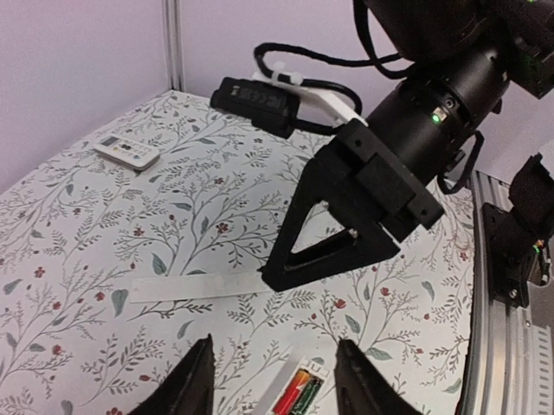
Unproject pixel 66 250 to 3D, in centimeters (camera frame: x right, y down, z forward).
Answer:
(-26.1, 5.9, 30.4)

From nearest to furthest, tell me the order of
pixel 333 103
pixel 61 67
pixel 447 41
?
pixel 447 41 → pixel 333 103 → pixel 61 67

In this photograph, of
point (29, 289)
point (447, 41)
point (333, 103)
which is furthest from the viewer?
point (29, 289)

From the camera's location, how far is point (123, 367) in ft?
0.720

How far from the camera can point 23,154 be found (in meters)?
0.399

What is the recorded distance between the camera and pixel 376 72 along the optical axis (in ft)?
1.592

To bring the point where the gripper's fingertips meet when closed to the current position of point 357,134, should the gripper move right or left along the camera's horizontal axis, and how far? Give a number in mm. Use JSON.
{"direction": "right", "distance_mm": 36}

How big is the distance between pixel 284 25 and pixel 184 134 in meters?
0.290

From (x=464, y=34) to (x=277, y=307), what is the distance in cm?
27.2

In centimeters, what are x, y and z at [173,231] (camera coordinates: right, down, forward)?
(-12.4, 3.4, 34.7)

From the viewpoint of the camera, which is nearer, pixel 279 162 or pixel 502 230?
pixel 502 230

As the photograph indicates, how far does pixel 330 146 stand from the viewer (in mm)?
141

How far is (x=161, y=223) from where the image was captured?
353mm

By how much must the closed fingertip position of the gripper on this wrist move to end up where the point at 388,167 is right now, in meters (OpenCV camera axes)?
(0.050, -0.068, 0.031)

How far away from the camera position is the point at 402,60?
45.3 cm

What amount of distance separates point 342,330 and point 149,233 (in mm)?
248

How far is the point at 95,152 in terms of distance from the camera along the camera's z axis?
45.7 centimetres

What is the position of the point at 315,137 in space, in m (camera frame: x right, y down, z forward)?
(0.076, -0.123, 0.535)

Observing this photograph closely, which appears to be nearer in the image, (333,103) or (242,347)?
(333,103)

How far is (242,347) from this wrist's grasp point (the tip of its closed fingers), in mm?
179

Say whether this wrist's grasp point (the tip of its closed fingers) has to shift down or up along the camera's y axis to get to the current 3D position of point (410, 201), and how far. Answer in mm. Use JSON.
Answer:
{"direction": "up", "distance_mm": 53}

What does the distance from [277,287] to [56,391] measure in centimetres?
24.2

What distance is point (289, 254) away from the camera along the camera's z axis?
0.166 metres

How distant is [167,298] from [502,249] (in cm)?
44.0

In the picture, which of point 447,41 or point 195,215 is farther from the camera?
point 195,215

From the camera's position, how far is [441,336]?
0.262 meters

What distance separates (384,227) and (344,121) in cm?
6.0
